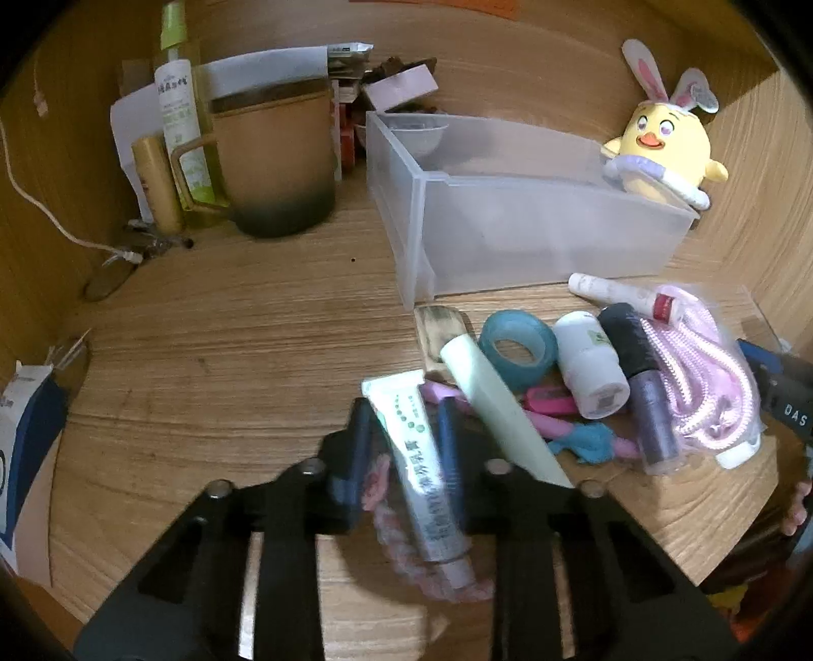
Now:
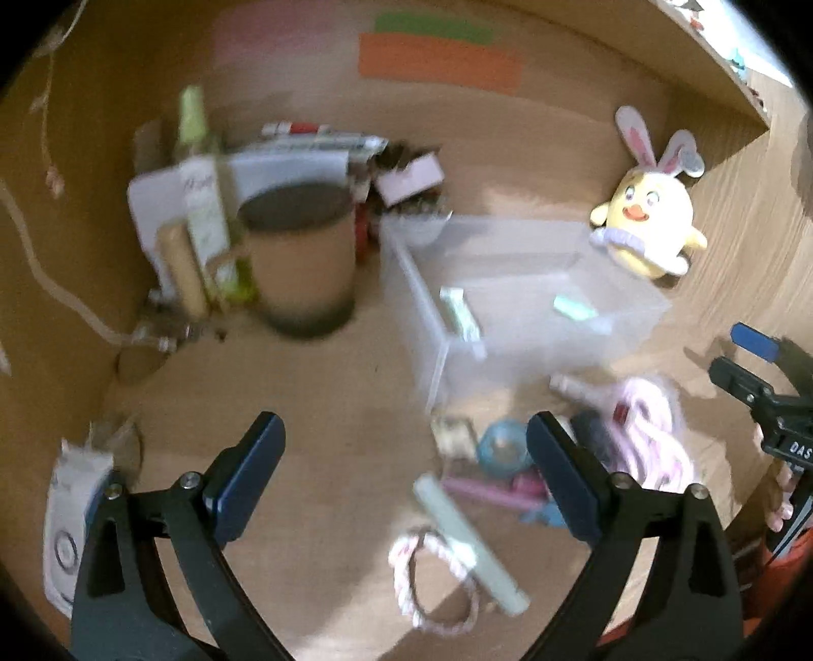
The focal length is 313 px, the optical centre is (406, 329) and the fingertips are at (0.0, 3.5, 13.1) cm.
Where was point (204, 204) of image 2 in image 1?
[177, 102]
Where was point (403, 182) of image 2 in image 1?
[394, 90]
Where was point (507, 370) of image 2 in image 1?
[513, 264]
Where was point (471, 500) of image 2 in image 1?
[468, 414]
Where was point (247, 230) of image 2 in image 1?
[215, 114]
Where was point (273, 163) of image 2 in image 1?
[250, 62]
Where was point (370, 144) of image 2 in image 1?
[356, 48]
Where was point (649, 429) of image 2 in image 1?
[696, 339]
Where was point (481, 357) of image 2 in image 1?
[478, 220]
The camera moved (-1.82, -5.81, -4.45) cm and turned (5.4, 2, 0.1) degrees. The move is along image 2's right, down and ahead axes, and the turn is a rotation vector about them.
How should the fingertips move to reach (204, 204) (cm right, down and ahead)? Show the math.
Same point in image 1: (177, 102)
Lens distortion: too large to triangulate
Estimated depth ≈ 19.4 cm
Right of the camera ≈ -15.9 cm
Down from the camera ≈ -9.9 cm
From the fingertips = (right, down, depth) − fingertips = (-15.9, -9.9, 19.4) − (0.0, 3.5, 13.1) = (-15.9, -13.4, 6.3) cm
Is that point where the fingertips would close? no
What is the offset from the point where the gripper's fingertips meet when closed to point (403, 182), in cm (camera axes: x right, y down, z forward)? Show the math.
Same point in image 1: (394, 90)
Lens distortion: too large to triangulate
Estimated depth ≈ 31.5 cm
Right of the camera ≈ -0.4 cm
Down from the camera ≈ -16.1 cm
From the fingertips = (right, down, depth) − fingertips = (-0.4, -16.1, 31.5) − (0.0, 3.5, 13.1) = (-0.4, -19.6, 18.4) cm
Is that point where the fingertips would close? no
